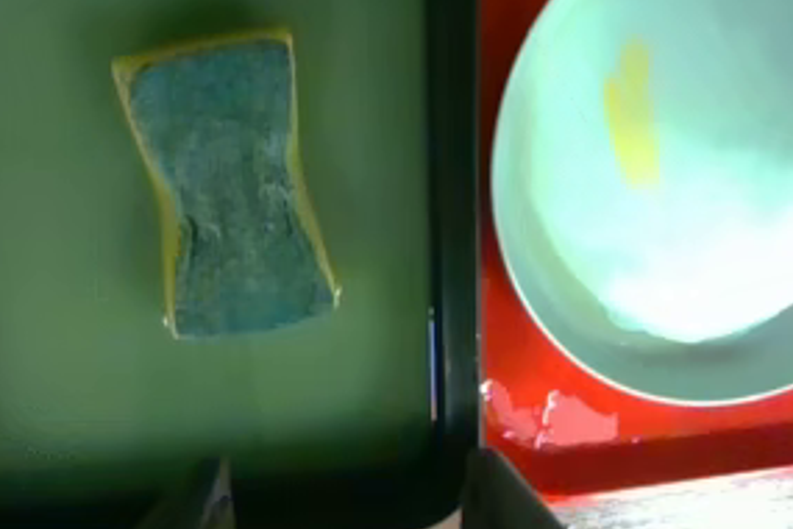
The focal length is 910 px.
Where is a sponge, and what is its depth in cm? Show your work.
Pixel: (207, 93)
Edge pixels: (199, 41), (256, 328)
Apparent span = sqrt((256 - 199)**2 + (328 - 41)**2) = 293 px
Actual span ~ 9.2 cm
Distance from the camera = focal length * actual span / apparent span = 910 * 9.2 / 293 = 28.6 cm
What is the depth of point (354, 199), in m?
0.31
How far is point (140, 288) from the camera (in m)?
0.31
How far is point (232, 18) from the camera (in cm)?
29.3
